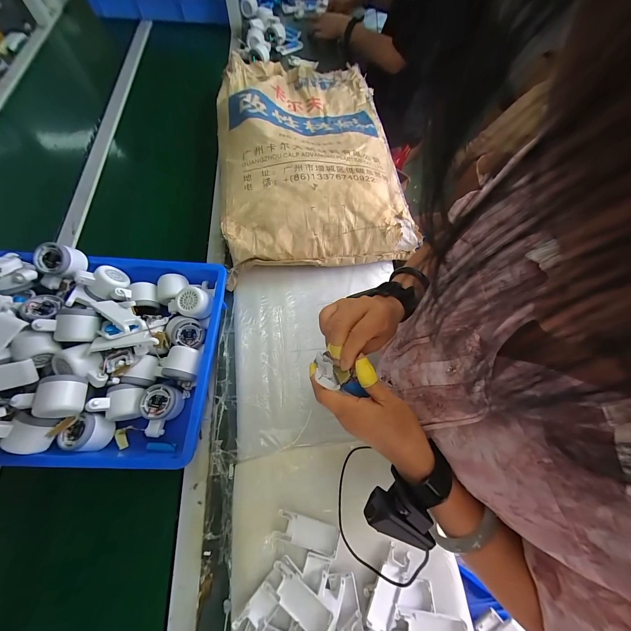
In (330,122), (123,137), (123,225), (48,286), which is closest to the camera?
(48,286)

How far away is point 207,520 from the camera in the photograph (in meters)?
0.44

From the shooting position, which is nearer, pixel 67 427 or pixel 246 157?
pixel 67 427

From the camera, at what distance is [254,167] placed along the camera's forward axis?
599 millimetres

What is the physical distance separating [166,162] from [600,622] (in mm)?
1708

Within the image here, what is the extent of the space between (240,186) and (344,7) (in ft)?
3.80

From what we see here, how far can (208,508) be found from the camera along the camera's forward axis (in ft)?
1.46

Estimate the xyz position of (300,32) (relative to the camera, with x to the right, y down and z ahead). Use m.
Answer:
(-0.064, -1.208, 1.142)

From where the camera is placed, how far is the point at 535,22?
1.17m

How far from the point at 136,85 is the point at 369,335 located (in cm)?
130.0

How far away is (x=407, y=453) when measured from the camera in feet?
0.86

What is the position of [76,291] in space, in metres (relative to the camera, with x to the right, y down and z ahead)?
(-0.443, -0.045, 0.496)

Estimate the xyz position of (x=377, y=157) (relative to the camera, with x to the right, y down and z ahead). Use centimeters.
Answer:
(16.1, -41.0, 69.2)

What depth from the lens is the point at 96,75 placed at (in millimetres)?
1028

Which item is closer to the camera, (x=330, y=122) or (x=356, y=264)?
(x=356, y=264)

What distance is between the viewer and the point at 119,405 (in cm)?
45.2

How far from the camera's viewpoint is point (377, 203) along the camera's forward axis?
601 millimetres

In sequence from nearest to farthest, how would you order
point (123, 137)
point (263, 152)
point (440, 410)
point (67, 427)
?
point (440, 410) → point (67, 427) → point (263, 152) → point (123, 137)

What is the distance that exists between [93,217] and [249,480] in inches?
70.49

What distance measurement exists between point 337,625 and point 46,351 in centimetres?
60.9

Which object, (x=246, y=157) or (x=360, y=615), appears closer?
(x=360, y=615)

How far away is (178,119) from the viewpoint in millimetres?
1050

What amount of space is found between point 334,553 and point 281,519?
0.10 metres
